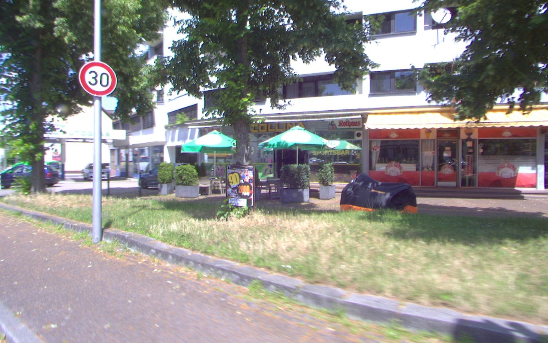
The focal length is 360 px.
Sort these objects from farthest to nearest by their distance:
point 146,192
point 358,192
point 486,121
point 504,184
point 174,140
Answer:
point 174,140 → point 146,192 → point 504,184 → point 358,192 → point 486,121

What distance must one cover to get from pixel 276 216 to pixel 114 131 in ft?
91.1

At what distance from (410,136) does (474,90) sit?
10994mm

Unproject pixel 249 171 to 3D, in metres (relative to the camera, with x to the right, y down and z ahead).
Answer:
(-0.54, 0.00, 7.93)

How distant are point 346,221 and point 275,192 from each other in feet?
33.0

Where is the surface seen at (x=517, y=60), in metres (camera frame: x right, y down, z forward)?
(3.97, -1.73, 5.67)

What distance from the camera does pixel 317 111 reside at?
54.8ft

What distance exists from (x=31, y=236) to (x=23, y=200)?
5749 mm

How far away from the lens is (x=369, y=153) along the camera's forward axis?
666 inches

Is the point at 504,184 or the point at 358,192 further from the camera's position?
the point at 504,184

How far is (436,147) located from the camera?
15.9 metres

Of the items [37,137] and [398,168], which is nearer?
[37,137]

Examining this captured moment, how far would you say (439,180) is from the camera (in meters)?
16.2

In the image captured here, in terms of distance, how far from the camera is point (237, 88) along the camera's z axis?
7.20m

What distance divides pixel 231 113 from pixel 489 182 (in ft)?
42.0

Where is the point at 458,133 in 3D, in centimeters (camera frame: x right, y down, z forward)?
(837, -168, 1599)

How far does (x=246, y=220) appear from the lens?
7.57 m

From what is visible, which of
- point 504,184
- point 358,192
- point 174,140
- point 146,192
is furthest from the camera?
point 174,140

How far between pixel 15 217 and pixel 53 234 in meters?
3.39

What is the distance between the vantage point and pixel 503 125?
501 inches

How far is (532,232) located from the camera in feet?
20.4

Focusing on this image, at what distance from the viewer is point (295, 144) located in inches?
522

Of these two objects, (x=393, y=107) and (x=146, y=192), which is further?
(x=146, y=192)
